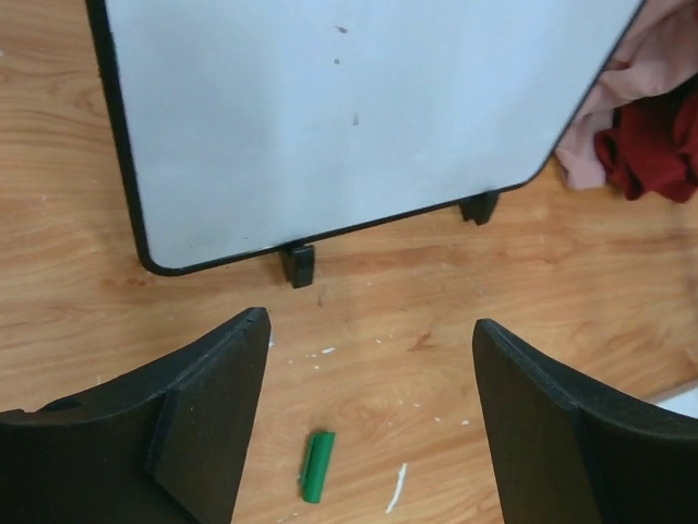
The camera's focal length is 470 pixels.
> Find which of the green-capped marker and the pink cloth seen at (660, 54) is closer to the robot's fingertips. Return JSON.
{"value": "green-capped marker"}
